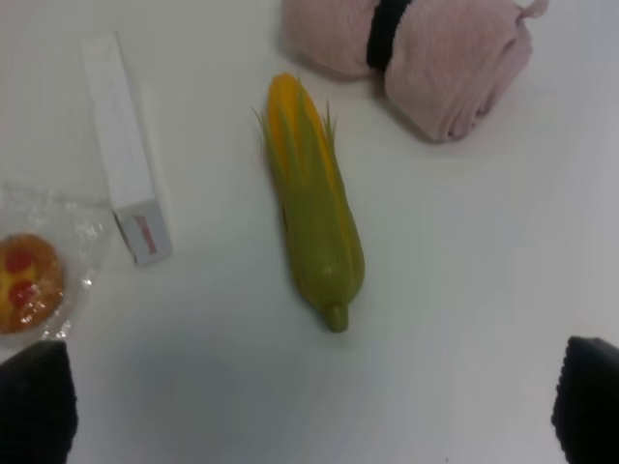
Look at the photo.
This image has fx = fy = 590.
You point straight at the pink towel roll after moving 9.6 cm to the right and 3.2 cm up.
Moving straight along its axis, the tool tip reaches the level of the pink towel roll after 29.4 cm.
